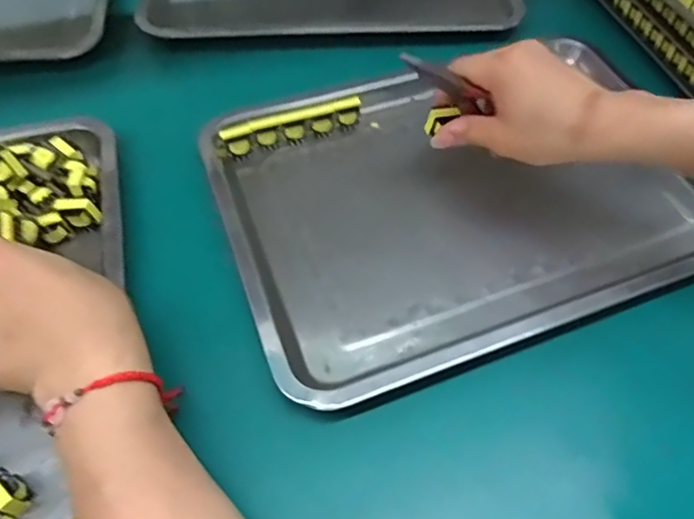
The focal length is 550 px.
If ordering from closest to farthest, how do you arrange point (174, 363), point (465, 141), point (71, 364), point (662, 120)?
point (71, 364) < point (662, 120) < point (174, 363) < point (465, 141)

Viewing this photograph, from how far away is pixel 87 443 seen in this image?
26.9cm

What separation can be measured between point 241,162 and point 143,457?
287 mm

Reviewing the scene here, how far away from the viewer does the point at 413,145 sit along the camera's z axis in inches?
19.64

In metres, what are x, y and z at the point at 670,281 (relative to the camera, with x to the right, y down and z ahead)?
(0.234, 0.016, 0.370)

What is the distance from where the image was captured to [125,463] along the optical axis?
261mm

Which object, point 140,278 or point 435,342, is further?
point 140,278

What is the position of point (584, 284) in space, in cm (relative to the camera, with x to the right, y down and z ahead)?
(17.7, 1.9, 39.0)

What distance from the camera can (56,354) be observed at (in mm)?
297

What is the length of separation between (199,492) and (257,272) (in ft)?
0.54

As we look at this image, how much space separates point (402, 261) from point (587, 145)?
15.6 centimetres

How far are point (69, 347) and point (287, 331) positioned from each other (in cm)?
13.0

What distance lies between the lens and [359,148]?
50.3cm

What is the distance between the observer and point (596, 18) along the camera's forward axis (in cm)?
57.6

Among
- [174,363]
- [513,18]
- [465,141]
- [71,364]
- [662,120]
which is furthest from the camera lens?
[513,18]

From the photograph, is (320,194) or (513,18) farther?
(513,18)

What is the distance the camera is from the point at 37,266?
329 millimetres

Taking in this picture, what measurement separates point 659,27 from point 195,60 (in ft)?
1.53

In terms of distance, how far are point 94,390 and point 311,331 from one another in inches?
5.60

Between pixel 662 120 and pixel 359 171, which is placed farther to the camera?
pixel 359 171

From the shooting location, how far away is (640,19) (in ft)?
1.85

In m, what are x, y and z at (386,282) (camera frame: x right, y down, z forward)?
(0.031, 0.018, 0.412)

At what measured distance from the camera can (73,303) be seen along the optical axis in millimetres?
314
